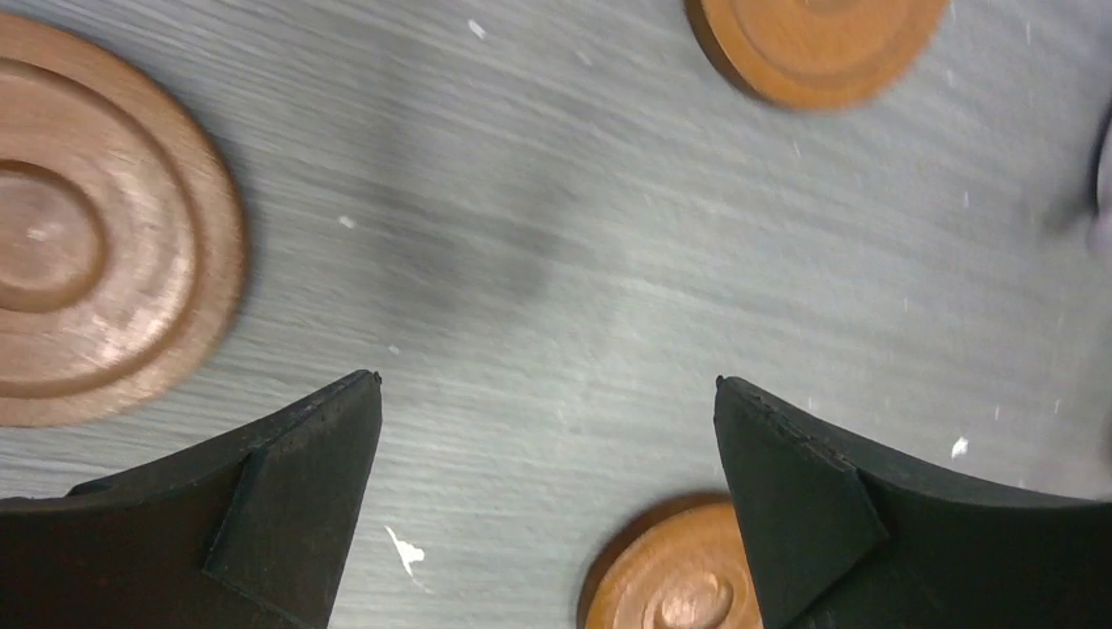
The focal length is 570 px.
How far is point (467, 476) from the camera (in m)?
0.22
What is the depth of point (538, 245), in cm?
20.0
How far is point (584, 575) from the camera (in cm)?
24.5
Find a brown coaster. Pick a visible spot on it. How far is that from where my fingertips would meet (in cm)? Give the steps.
Where the fingertips would meet: at (546, 386), depth ≈ 14.9 cm
Brown coaster: at (121, 215), depth ≈ 15.5 cm
Forward = object depth − fingertip depth = 15.5 − 14.9 = 0.6 cm
Right of the fingertips ≈ -11.7 cm
Down from the fingertips ≈ -4.6 cm
Total distance = √(forward² + right² + down²) = √(0.6² + (-11.7)² + (-4.6)²) = 12.6 cm
